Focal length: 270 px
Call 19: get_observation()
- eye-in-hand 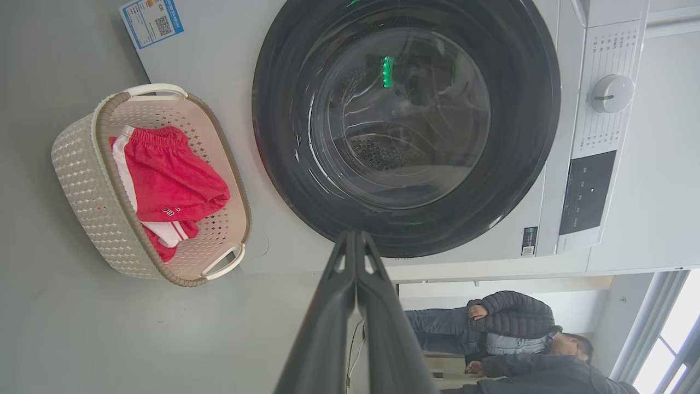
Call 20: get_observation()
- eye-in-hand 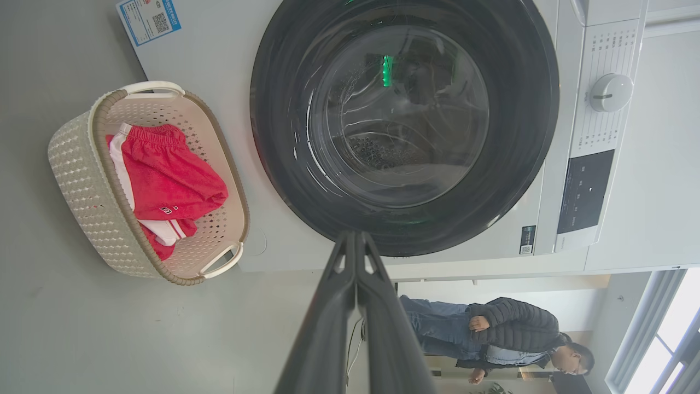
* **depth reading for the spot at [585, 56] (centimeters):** 33
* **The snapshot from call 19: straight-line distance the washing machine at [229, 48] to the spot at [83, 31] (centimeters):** 23
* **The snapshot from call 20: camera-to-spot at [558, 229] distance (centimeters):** 45
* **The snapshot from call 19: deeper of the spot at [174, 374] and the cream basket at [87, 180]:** spot at [174, 374]
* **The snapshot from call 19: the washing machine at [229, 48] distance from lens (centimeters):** 41
